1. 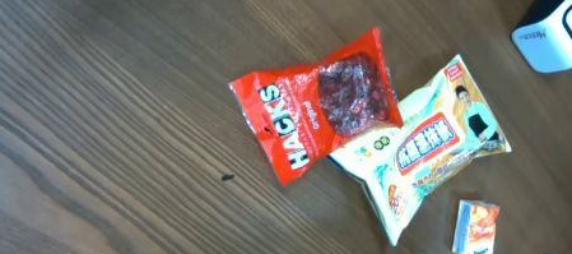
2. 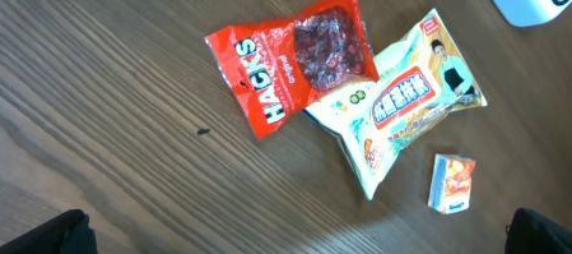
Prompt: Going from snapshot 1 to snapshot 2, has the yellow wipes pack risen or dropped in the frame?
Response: risen

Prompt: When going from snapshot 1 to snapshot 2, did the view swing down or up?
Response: down

